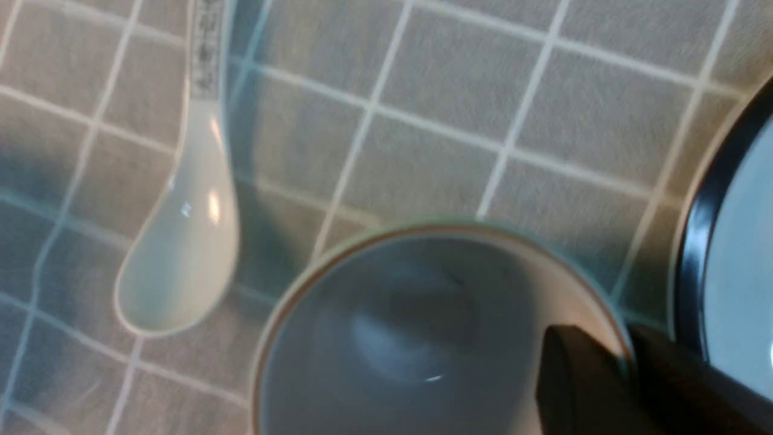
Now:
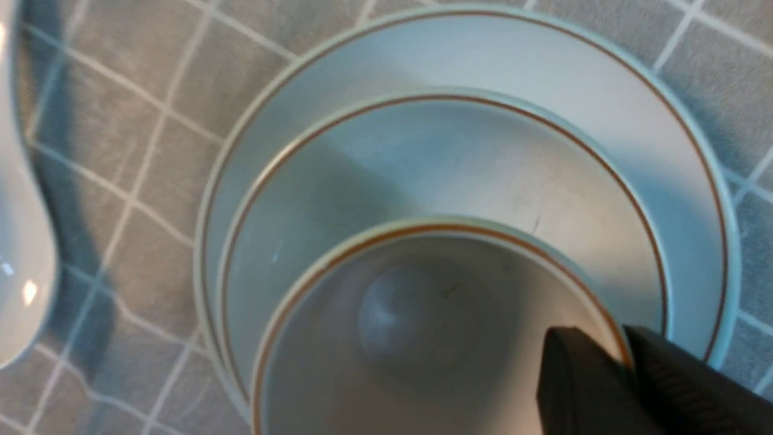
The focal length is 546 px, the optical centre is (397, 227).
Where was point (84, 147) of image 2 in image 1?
out of view
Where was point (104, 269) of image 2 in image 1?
out of view
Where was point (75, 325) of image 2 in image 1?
out of view
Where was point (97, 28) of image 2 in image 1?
out of view
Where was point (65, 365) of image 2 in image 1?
out of view
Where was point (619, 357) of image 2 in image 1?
on the gripper
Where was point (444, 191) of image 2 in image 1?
out of view
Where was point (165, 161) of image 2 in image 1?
out of view
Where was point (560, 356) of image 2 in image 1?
on the gripper
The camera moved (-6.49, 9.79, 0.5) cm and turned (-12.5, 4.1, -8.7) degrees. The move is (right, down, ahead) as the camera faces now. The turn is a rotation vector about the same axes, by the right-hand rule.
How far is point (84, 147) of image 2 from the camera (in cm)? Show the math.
Same point in image 1: out of view, so can't triangulate
Estimated depth: about 21.8 cm
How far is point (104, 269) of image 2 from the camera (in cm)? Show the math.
Same point in image 1: out of view, so can't triangulate
Estimated depth: about 22.6 cm
